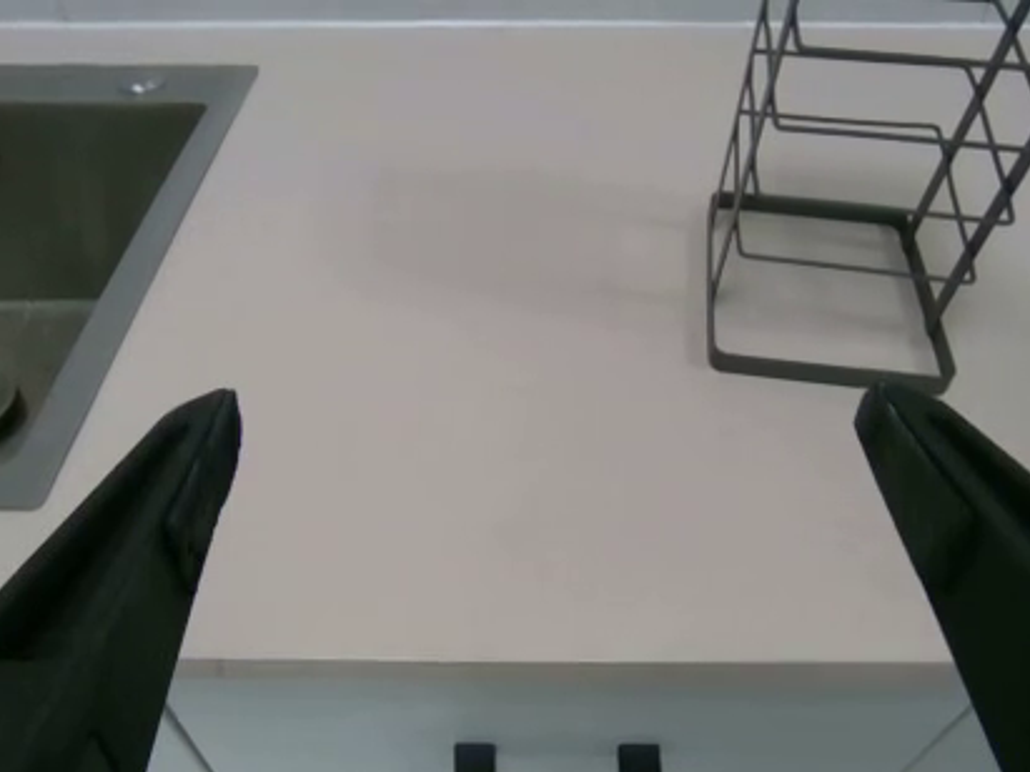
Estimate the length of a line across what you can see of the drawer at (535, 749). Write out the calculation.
Real size ≈ 36.4 cm
Endpoints: (199, 749), (928, 749)
Size in the image = 928 - 199 = 729 px
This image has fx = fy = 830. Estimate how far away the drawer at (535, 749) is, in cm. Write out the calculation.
Depth = focal length * real size / size in the image = 830 * 36.4 / 729 = 41.4 cm
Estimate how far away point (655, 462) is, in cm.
37.7
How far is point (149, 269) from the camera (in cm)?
46.9
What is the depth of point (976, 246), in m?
0.405
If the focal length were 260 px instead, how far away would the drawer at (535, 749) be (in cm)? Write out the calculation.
Depth = focal length * real size / size in the image = 260 * 36.4 / 729 = 13.0 cm
